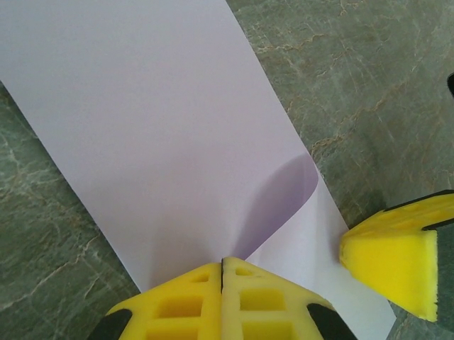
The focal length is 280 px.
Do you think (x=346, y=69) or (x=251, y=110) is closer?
(x=251, y=110)

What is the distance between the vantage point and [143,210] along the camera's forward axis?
0.310 feet

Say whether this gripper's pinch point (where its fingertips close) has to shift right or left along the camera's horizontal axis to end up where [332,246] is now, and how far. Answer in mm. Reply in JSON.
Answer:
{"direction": "right", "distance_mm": 52}

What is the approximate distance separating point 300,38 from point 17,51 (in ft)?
0.434

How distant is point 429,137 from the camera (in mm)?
210

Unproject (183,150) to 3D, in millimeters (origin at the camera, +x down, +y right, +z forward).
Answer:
(-8, -15, 106)

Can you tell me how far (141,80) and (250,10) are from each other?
0.240 feet

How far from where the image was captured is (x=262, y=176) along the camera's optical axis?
4.84 inches

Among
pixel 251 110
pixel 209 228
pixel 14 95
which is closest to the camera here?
pixel 14 95

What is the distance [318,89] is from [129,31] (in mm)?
101

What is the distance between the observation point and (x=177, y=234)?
9.9cm

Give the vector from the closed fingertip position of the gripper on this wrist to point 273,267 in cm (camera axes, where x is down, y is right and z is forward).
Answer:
(0.6, 2.0, 2.3)

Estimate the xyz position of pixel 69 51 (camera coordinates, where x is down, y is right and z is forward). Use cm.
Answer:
(-4.0, -5.1, 9.2)

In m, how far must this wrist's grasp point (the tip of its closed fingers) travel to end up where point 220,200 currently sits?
0.028

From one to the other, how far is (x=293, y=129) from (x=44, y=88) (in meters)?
0.104

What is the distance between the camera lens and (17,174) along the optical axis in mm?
79

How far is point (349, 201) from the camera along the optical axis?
0.488ft

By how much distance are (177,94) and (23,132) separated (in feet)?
0.174

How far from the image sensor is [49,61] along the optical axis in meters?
0.088

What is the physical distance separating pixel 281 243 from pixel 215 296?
0.196ft

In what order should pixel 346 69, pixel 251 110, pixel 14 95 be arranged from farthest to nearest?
pixel 346 69 > pixel 251 110 > pixel 14 95

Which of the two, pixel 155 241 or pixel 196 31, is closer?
pixel 155 241

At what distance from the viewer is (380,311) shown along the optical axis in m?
0.145

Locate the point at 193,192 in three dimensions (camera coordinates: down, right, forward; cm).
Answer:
(0.8, -1.1, 10.5)

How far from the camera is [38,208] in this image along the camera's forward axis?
7.9cm

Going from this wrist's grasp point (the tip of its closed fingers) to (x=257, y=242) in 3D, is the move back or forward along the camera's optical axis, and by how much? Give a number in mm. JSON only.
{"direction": "forward", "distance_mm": 21}

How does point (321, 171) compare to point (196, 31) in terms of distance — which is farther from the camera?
point (321, 171)
